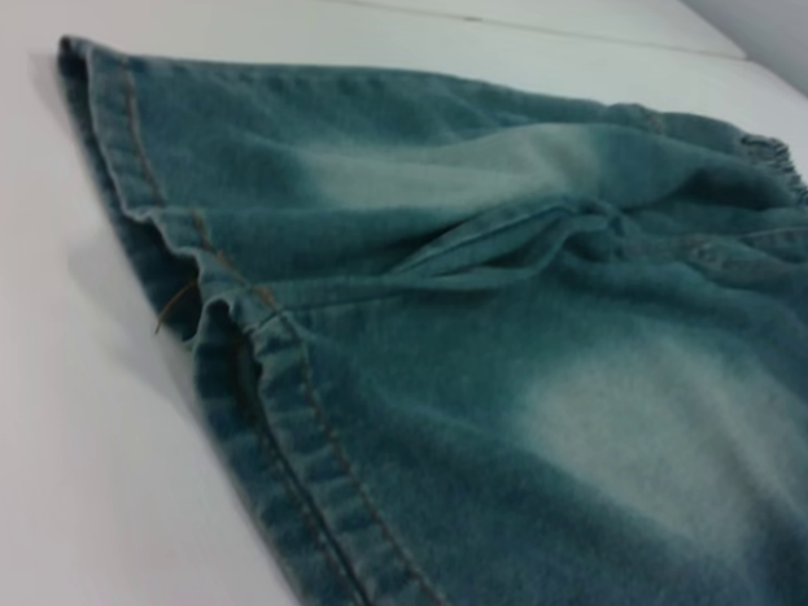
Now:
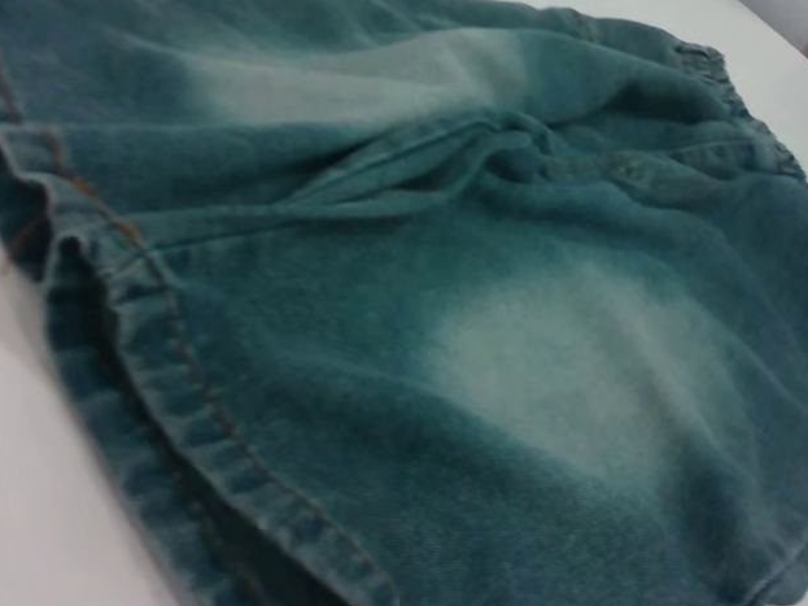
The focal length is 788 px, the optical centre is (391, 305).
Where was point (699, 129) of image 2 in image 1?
[767, 215]
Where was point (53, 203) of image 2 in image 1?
[202, 272]
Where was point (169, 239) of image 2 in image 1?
[295, 303]
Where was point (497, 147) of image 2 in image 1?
[576, 229]
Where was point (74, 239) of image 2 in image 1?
[222, 302]
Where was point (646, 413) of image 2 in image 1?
[729, 480]
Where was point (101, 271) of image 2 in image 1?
[246, 328]
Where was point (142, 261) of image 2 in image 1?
[277, 319]
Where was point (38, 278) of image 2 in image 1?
[187, 337]
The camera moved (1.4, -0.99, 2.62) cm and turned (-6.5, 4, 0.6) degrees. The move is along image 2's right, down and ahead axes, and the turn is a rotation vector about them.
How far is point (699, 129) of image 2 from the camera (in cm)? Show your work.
Same point in image 1: (767, 215)
Lens distortion: small
Without the rotation = (767, 215) rotated by (6.5, -4, -0.6) degrees = (707, 123)
Shift in x = 707 - 699 = 8 px, too small to triangulate
Depth ≈ 46.5 cm
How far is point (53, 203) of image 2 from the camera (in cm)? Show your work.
Same point in image 1: (202, 272)
Lens distortion: small
Without the rotation = (202, 272) rotated by (6.5, -4, -0.6) degrees = (139, 182)
Shift in x = 139 - 53 = 86 px
Pixels from centre = 139 - 391 = -252 px
Depth = (focal length · move right - pixels from centre · move ahead) / shift = (788 · 1.4 - (-252) · 2.62) / 86 = (1103.2 - (-660.24)) / 86 = 1763.44 / 86 = 20.5 cm
